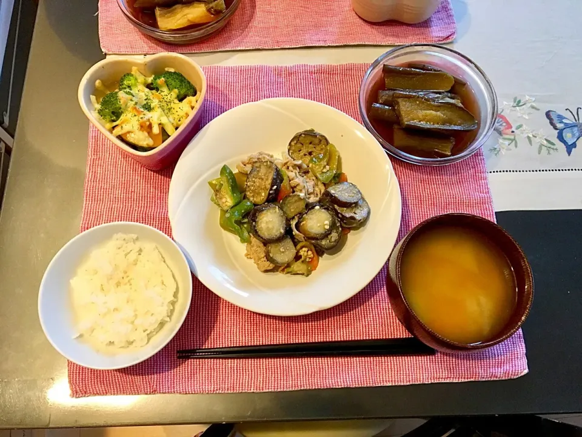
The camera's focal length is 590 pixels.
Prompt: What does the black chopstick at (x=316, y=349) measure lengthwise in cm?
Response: roughly 21.9 centimeters

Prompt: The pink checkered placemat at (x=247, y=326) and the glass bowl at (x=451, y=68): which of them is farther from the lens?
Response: the glass bowl

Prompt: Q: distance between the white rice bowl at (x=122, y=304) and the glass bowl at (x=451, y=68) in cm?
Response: roughly 39.1 centimeters

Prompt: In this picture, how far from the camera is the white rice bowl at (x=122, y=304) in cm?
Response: roughly 48.2 centimeters

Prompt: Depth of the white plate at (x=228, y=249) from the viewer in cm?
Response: roughly 51.7 centimeters

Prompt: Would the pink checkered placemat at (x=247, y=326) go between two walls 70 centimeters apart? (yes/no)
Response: yes

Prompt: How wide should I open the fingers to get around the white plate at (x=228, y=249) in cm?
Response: roughly 20.2 centimeters

